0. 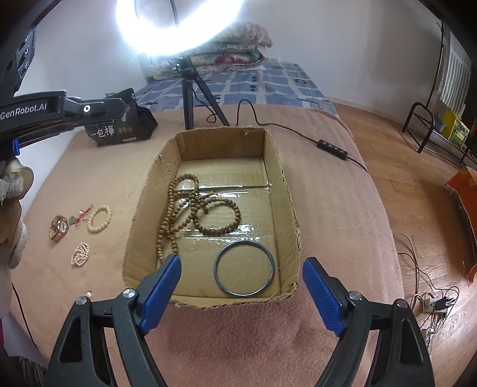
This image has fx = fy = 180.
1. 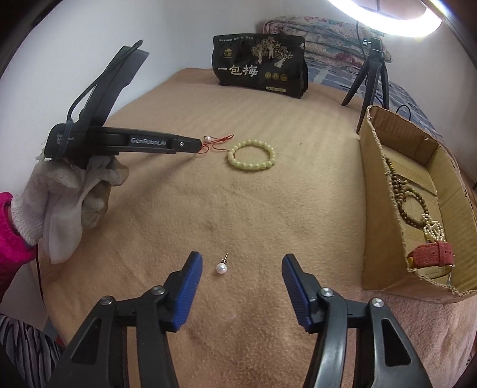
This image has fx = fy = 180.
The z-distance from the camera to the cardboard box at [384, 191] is 115 mm.
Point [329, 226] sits 160 mm from the camera.
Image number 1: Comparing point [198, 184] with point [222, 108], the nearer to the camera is point [198, 184].
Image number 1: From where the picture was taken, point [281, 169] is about 205 mm away.
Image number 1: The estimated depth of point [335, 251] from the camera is 145 mm.
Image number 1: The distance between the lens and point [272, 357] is 101 mm.
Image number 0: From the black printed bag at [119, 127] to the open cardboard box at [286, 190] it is 452 mm.
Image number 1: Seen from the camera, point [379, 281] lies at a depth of 98 mm.
